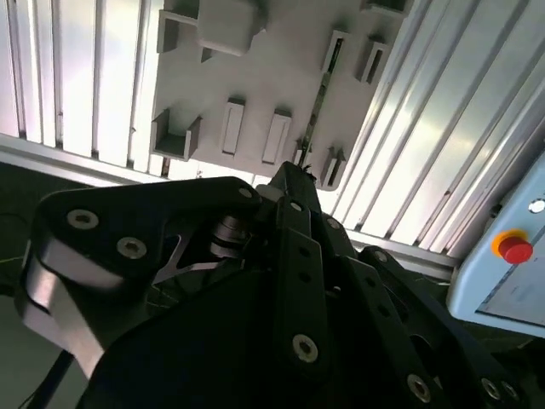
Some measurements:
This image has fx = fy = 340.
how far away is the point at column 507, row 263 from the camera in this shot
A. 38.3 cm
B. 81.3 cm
A

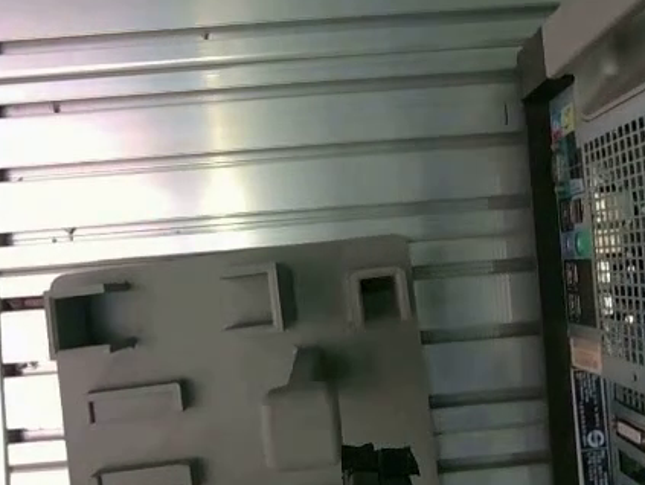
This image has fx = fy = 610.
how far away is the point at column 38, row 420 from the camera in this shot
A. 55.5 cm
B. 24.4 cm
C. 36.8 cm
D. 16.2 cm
C

